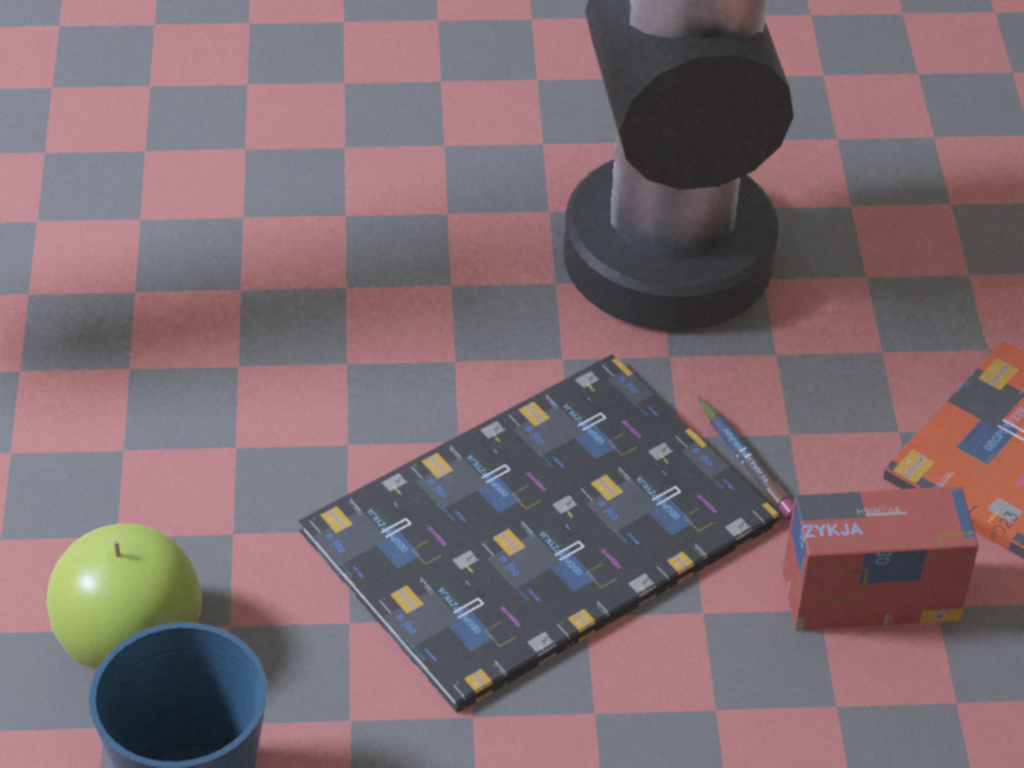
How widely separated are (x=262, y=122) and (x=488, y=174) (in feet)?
0.473

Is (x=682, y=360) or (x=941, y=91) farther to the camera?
(x=941, y=91)

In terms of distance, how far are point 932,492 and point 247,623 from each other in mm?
349

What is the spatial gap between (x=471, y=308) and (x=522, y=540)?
17.8 cm

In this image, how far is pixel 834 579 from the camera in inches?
47.90

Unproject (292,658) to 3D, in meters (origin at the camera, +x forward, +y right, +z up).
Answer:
(1.227, -0.109, -0.136)

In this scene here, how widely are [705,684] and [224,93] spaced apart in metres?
0.518

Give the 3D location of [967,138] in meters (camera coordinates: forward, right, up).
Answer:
(1.504, 0.277, 0.150)

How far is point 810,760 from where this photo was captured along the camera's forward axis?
1.192 meters

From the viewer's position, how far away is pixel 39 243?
56.03 inches

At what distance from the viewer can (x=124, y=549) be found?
118.3cm

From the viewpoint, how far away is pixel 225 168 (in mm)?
1470

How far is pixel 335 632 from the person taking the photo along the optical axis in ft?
4.062

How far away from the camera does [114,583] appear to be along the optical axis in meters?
1.172

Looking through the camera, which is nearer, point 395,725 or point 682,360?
point 395,725

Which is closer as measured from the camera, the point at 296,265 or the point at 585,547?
the point at 585,547

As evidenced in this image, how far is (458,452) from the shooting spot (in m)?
1.310

